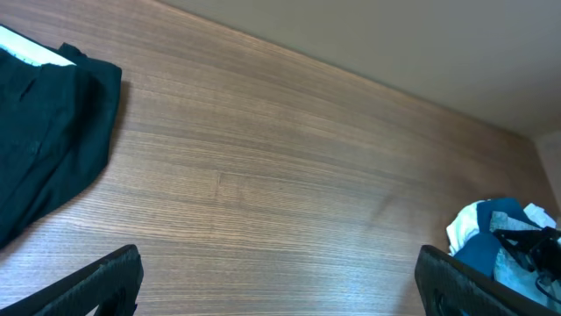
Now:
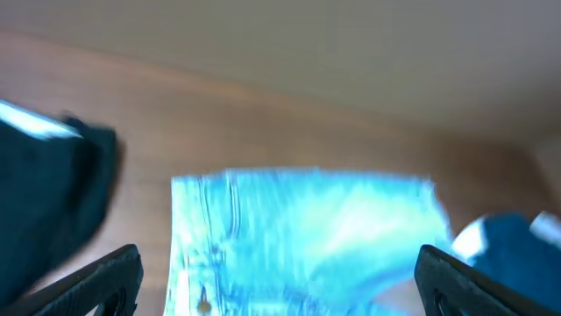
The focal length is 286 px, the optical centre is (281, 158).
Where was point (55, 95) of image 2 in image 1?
[51, 21]
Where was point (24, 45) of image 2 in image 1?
out of view
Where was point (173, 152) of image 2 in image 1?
[180, 99]
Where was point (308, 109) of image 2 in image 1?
[321, 69]
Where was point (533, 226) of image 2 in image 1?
[527, 209]
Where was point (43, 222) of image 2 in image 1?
[43, 159]
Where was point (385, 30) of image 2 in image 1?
out of view
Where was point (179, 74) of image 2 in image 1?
[188, 15]
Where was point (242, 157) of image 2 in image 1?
[251, 112]
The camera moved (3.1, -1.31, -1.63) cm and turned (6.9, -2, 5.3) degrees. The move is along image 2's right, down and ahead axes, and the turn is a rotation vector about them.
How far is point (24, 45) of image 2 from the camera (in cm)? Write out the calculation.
Same point in image 1: out of view, so can't triangulate
Estimated depth ≈ 45.9 cm
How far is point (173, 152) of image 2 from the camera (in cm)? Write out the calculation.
Same point in image 1: (180, 99)
Lens distortion: small
Corrected for the turn = (180, 99) rotated by (-6.9, 2, -5.3) degrees = (189, 143)
Disparity in x = 189 - 173 = 16 px
Pixels from centre = 189 - 281 = -92 px
Depth = (focal length · move right - pixels from centre · move ahead) / disparity = (286 · 3.1 - (-92) · (-1.63)) / 16 = (886.6 - 149.96) / 16 = 736.64 / 16 = 46.0 cm
